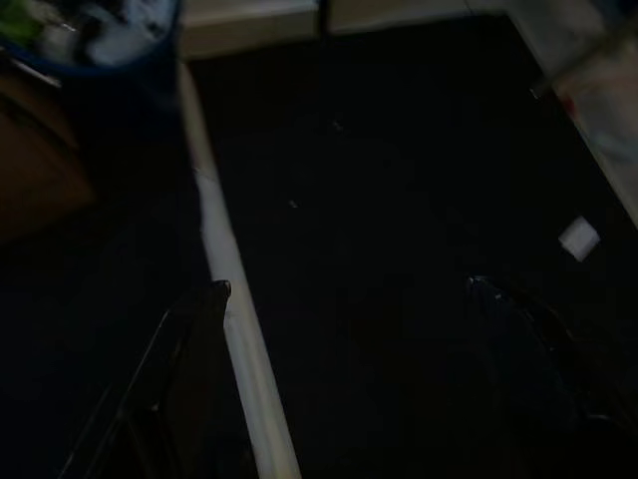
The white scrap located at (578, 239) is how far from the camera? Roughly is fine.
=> Approx. 35 inches
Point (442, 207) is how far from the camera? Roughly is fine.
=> Approx. 35 inches
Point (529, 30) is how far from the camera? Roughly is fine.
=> Approx. 43 inches
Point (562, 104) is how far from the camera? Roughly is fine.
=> Approx. 40 inches
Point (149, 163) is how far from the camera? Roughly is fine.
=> Approx. 35 inches
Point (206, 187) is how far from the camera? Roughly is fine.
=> Approx. 35 inches
